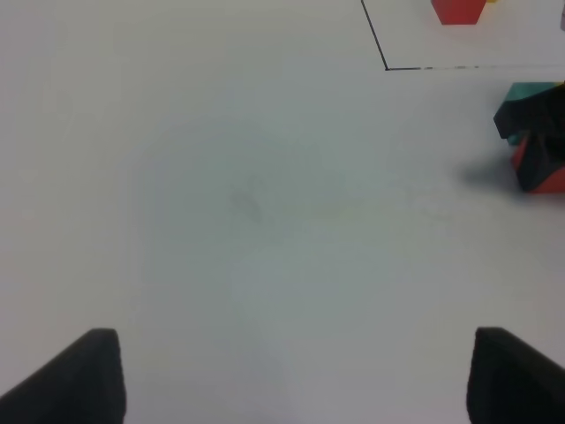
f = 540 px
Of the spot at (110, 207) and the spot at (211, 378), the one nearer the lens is the spot at (211, 378).
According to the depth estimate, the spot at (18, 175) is 41.8 centimeters from the camera.
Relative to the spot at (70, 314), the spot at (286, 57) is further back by 16.2 centimeters.
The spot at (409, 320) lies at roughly 36.6 centimeters from the camera.
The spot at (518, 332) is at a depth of 36.5 centimeters.
